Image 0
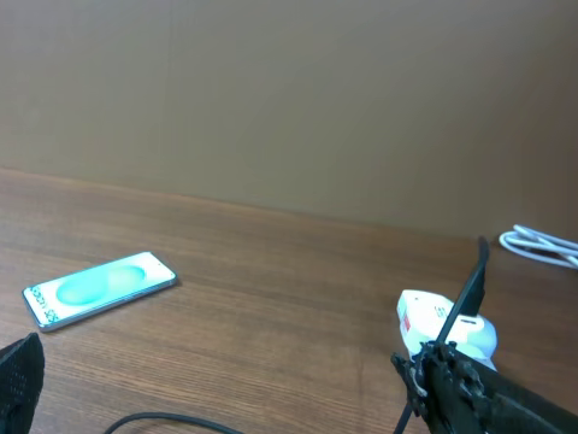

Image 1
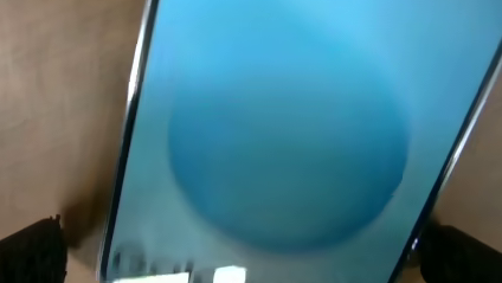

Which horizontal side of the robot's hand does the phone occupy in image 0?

left

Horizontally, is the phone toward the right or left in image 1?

right

